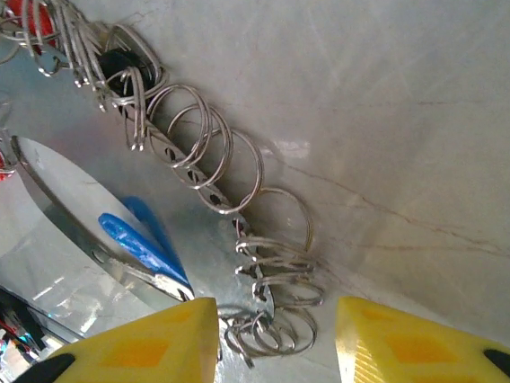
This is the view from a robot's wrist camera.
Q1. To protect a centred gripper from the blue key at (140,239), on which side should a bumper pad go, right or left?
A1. left

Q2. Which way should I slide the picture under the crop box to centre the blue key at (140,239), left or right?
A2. right

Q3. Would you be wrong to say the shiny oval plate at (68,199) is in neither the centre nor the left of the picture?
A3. yes

